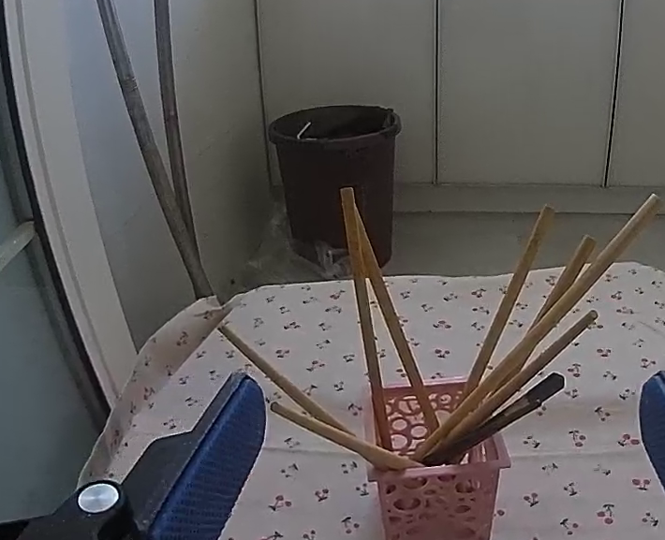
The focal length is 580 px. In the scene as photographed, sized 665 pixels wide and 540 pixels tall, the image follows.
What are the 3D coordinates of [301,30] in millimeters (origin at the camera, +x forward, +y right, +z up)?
(1193, -84, 519)

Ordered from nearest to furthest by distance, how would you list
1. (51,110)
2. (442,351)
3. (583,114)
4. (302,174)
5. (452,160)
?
(51,110), (442,351), (302,174), (583,114), (452,160)

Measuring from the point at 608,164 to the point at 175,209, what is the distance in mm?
1009

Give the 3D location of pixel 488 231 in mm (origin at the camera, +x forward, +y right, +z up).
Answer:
(1285, 355, 87)

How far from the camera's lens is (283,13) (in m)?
1.180

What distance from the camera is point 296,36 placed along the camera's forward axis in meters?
1.202

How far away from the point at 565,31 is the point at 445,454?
1.064 metres

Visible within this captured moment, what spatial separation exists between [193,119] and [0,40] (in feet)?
2.026

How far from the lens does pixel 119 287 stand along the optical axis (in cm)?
73.7

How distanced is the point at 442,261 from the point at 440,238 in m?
0.097

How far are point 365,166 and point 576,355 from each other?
63.4 centimetres

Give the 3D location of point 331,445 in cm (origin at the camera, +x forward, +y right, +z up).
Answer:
(44.9, -0.5, -13.9)

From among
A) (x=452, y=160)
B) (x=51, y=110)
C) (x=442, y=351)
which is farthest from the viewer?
(x=452, y=160)

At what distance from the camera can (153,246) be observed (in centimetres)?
83.2

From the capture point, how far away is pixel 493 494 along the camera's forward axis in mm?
307

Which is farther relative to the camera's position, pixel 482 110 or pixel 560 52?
pixel 482 110

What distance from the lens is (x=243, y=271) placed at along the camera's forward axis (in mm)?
1140

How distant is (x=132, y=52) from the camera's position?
731 millimetres

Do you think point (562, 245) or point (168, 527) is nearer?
point (168, 527)

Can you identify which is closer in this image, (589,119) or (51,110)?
(51,110)

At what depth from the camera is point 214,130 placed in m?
1.046

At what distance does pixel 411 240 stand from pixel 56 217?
0.936 metres

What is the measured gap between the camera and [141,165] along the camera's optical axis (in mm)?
786
